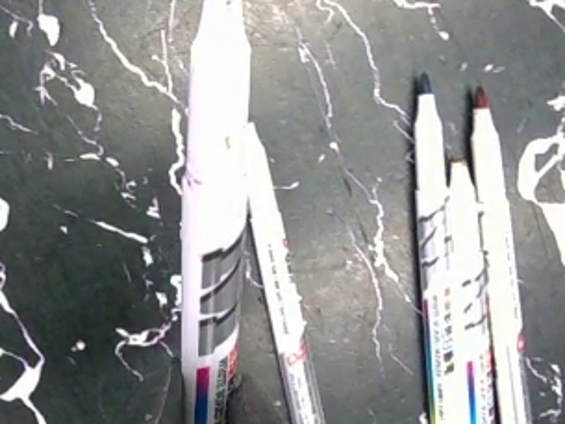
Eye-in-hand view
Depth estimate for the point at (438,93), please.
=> 9.5 inches
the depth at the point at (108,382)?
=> 9.4 inches
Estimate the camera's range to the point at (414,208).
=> 9.6 inches
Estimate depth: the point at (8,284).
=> 9.0 inches
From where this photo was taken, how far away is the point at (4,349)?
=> 9.1 inches
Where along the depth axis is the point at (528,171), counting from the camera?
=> 9.7 inches
